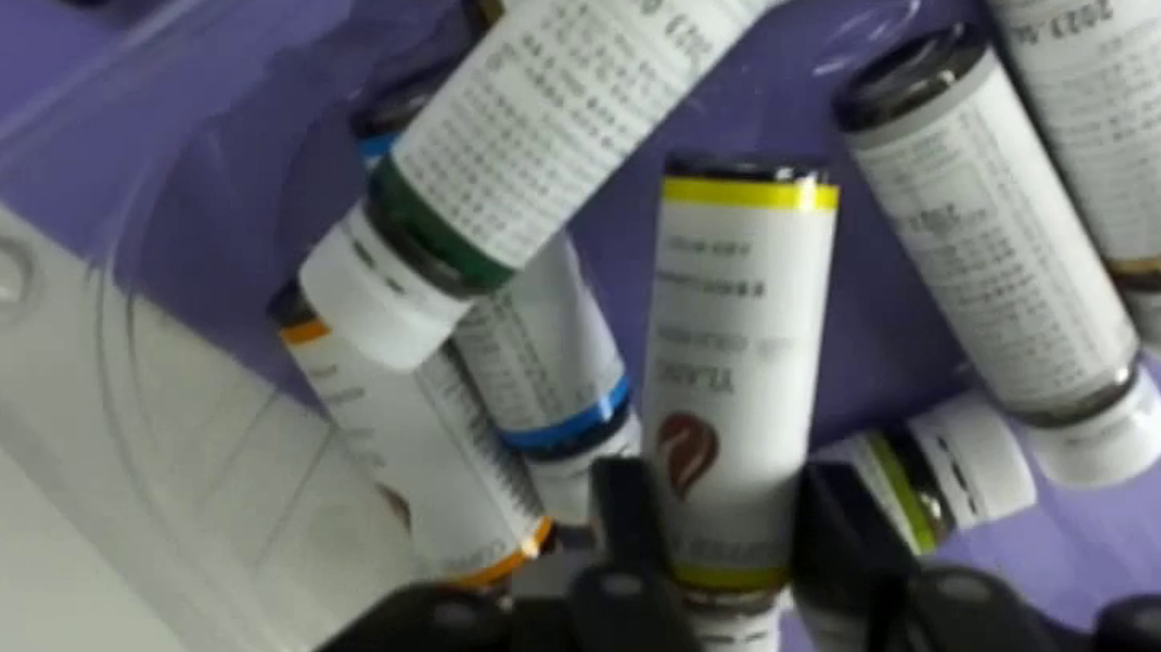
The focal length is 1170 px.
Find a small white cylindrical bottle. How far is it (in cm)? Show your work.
Pixel: (736, 339)
Endpoints: (639, 415), (808, 436)
Span in the image = √((808 − 639)² + (436 − 415)²) = 170 px
Real span ≈ 2.3 cm
Depth = focal length × real span ÷ span in the image = 1170 × 2.3 ÷ 170 = 15.8 cm
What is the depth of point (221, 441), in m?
0.218
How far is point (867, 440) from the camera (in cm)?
20.3
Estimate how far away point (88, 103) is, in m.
0.193
